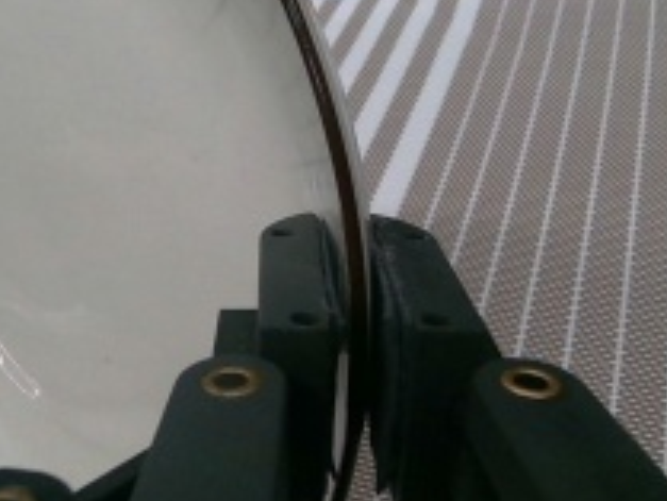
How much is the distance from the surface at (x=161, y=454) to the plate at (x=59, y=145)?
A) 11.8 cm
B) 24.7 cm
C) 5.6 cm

A

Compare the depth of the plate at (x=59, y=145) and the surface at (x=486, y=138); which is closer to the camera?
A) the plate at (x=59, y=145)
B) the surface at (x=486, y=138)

A

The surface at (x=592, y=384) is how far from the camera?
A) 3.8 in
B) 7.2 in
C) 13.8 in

B

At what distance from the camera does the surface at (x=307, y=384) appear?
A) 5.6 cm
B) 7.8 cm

B

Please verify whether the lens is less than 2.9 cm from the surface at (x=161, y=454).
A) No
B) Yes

A

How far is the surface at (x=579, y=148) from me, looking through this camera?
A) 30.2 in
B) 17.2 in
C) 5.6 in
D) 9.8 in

D

